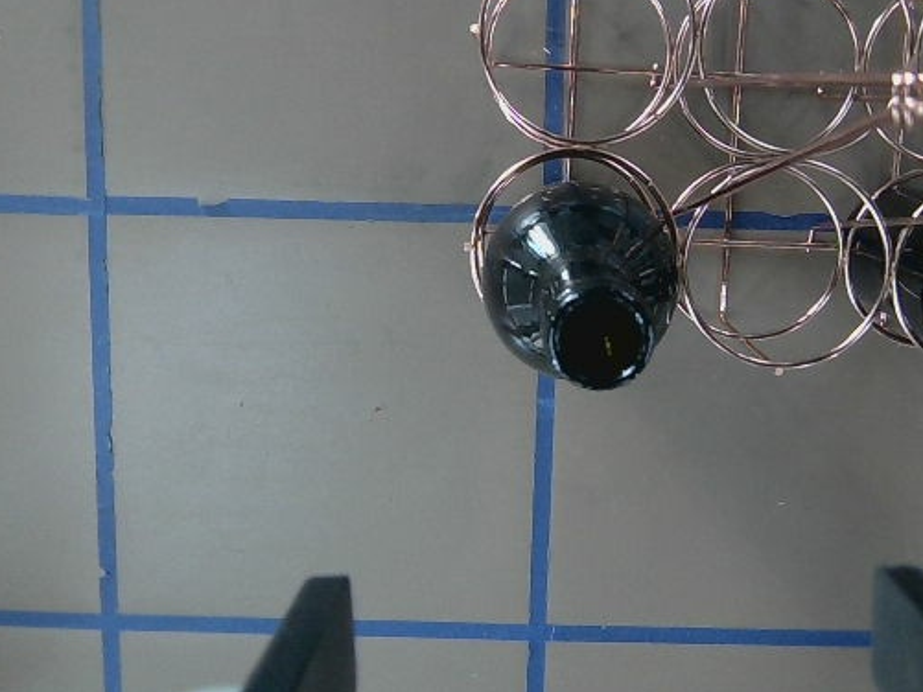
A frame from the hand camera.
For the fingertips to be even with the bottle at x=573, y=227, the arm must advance 0.139 metres.
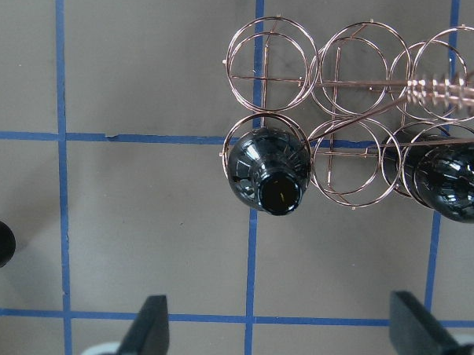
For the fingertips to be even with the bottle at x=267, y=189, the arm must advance 0.050 metres.
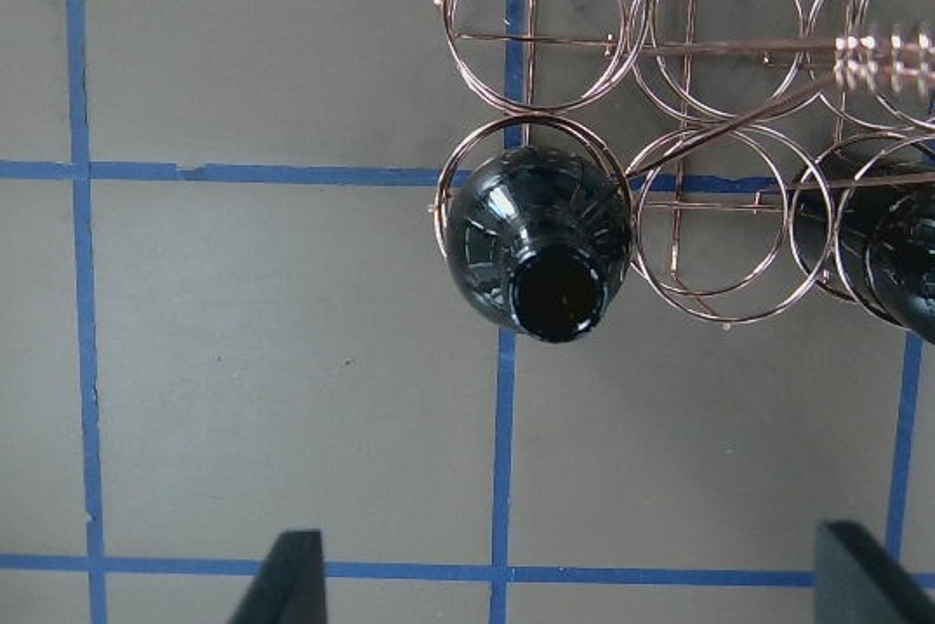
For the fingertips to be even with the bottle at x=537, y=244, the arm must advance 0.055 metres.
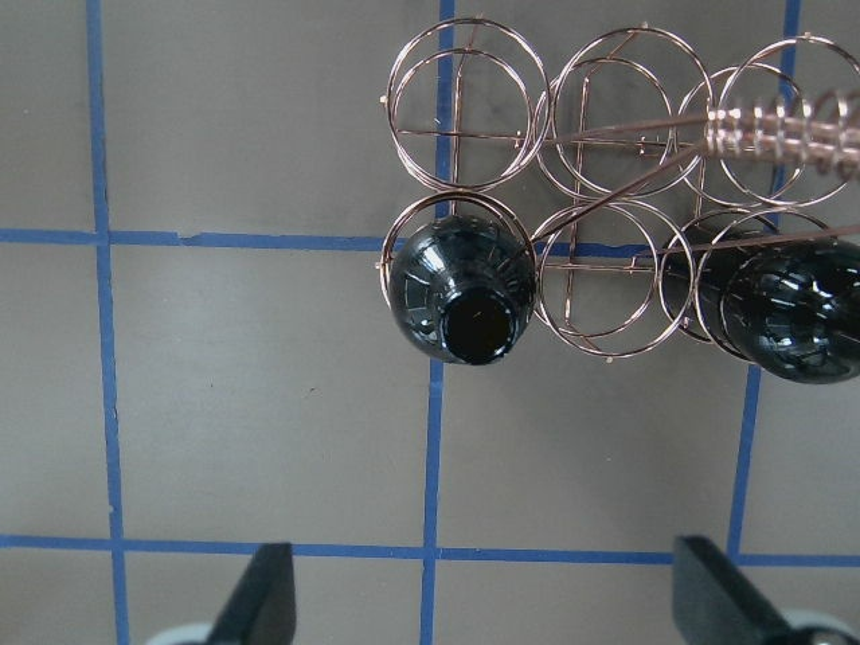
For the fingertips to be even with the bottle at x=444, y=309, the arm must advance 0.046 metres.
